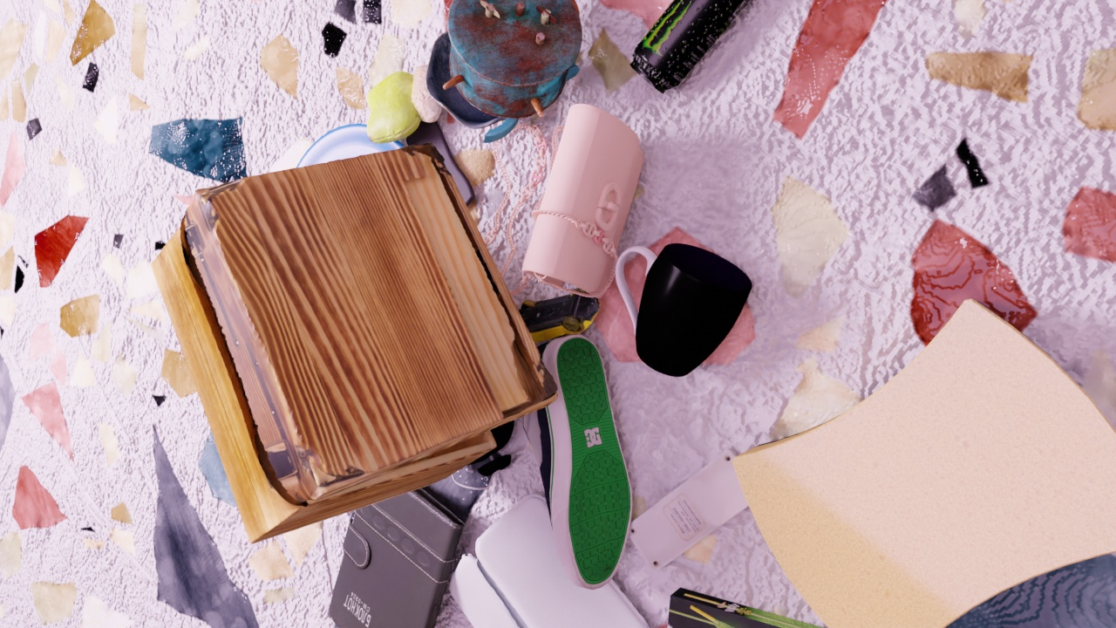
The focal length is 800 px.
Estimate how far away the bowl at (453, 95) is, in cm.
82.0
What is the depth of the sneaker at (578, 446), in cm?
77.3
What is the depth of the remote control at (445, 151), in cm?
88.5
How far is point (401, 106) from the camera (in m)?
0.854
